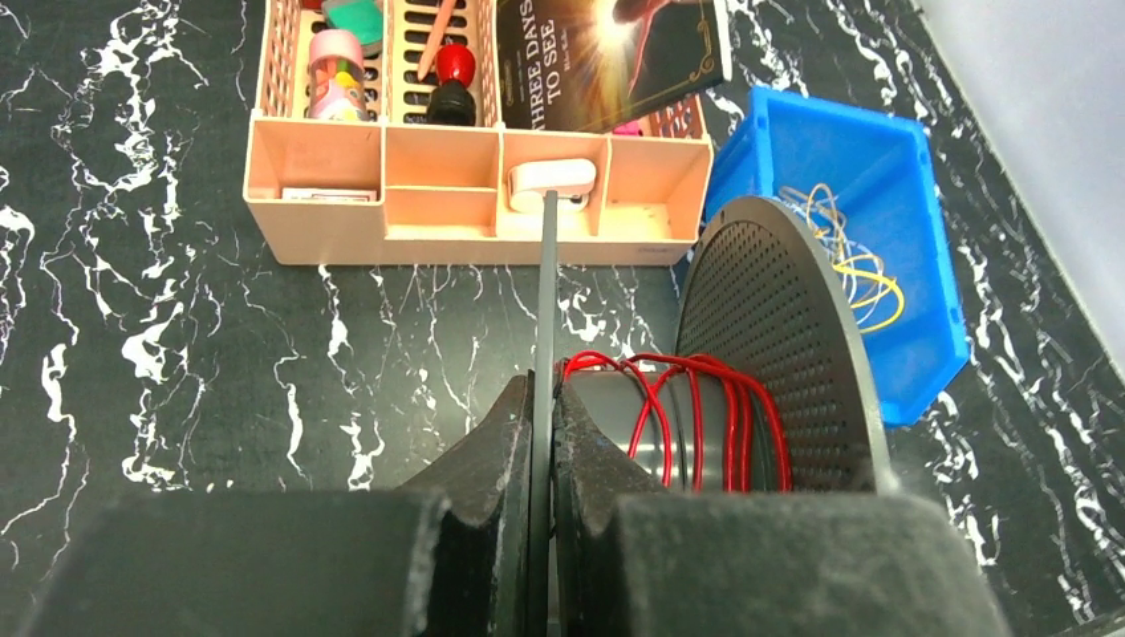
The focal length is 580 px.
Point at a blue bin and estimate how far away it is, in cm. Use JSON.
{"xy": [807, 140], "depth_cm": 47.1}
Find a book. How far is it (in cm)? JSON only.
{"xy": [602, 59], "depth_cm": 41.0}
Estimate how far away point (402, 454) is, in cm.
39.9
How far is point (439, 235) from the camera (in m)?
0.42
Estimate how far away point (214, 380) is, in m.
0.39
